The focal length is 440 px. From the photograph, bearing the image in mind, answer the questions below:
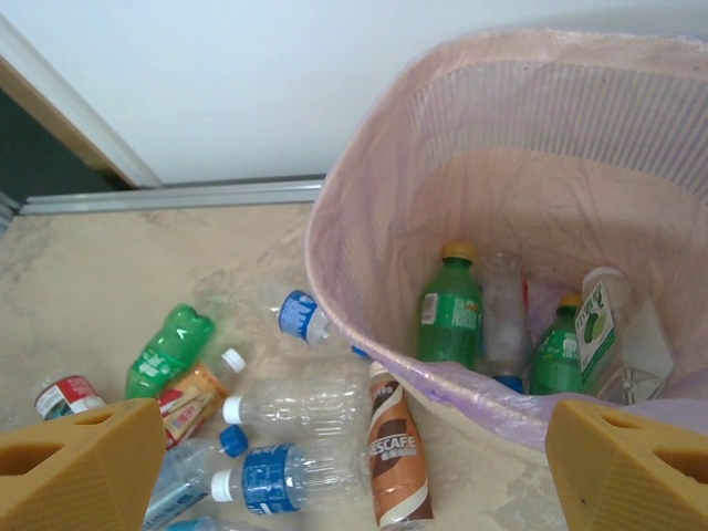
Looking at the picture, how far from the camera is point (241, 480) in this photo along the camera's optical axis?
42.9 cm

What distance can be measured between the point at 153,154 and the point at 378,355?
0.722m

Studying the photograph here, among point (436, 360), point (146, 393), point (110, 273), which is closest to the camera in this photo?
point (436, 360)

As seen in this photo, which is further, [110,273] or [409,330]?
[110,273]

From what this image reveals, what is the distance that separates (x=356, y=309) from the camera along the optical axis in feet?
0.998

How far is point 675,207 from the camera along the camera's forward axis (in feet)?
1.072

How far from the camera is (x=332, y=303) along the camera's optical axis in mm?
230

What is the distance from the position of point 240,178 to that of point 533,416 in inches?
28.62

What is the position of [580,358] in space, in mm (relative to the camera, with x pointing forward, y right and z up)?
(397, 210, -88)

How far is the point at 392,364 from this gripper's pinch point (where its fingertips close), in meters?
0.120

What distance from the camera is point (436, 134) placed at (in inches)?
13.55

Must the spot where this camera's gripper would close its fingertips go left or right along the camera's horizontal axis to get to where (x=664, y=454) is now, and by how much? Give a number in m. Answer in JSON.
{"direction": "right", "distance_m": 0.050}

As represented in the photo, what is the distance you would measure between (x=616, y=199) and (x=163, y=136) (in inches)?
26.74

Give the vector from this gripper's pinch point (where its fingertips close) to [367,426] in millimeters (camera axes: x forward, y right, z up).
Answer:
(369, 17, -140)

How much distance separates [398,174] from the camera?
0.328 m

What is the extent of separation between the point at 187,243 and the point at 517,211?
0.491m

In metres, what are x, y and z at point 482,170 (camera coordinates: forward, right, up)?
(0.399, 0.121, 0.084)

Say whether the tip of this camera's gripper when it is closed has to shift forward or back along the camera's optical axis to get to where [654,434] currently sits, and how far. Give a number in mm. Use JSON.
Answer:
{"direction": "back", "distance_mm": 20}

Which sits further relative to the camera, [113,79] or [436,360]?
[113,79]

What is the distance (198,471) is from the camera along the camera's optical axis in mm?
457

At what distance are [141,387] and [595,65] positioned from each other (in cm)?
54.9

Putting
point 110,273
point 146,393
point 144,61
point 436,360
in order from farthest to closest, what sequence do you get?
point 110,273
point 144,61
point 146,393
point 436,360

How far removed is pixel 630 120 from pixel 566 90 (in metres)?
0.047

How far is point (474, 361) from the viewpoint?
1.426 feet

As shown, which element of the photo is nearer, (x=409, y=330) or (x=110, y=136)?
(x=409, y=330)

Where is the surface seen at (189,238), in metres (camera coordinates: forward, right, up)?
(0.688, -0.256, 0.039)

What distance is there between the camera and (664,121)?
0.287 metres
